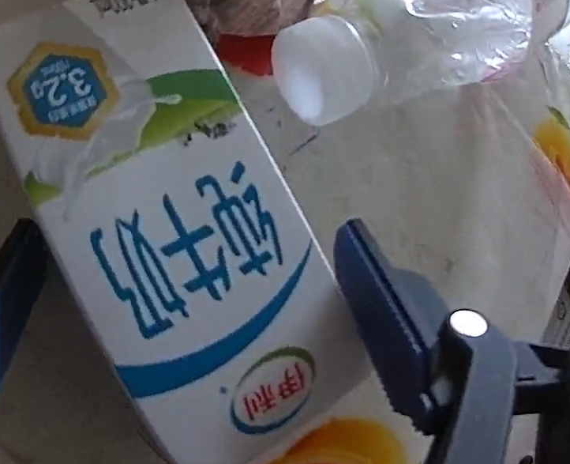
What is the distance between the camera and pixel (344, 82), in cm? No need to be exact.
Pixel (344, 82) appears at a camera distance of 14 cm.
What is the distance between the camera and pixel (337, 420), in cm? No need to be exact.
Pixel (337, 420) appears at a camera distance of 15 cm.
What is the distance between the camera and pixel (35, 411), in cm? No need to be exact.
Pixel (35, 411) appears at a camera distance of 11 cm.
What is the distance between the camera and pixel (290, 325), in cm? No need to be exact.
Pixel (290, 325) appears at a camera distance of 10 cm.
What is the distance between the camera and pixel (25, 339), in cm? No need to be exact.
Pixel (25, 339) appears at a camera distance of 11 cm.
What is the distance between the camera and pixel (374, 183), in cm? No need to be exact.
Pixel (374, 183) appears at a camera distance of 16 cm.
